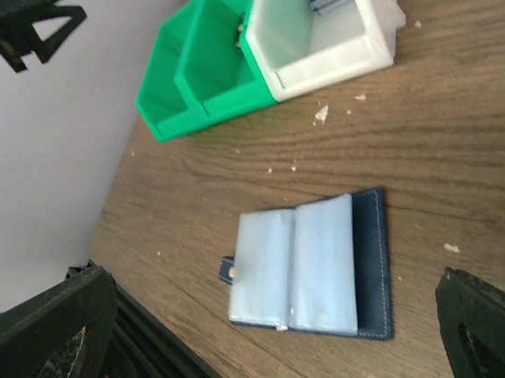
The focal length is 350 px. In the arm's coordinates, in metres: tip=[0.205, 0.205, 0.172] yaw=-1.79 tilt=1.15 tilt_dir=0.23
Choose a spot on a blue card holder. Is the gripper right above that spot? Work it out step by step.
Blue card holder: pixel (374, 304)
Going straight down, the gripper lands at: (472, 329)
Error right in the image ≈ -0.055 m
Error up in the image ≈ 0.018 m
Image right, in the arm's axes = (cos(yaw), sin(yaw)) = (cos(-1.79), sin(-1.79)) = (-0.217, -0.976)
Image up, in the arm's axes = (-sin(yaw), cos(yaw)) = (0.976, -0.217)
Move = error right × image right + error up × image up = -0.055 × (-0.217, -0.976) + 0.018 × (0.976, -0.217) = (0.030, 0.050) m
Goal = tip + move = (0.205, 0.205) + (0.030, 0.050) = (0.235, 0.255) m
Length of the move = √(0.030² + 0.050²) = 0.058 m
Lined up (within 0.02 m)? 0.058 ≥ 0.02, so no
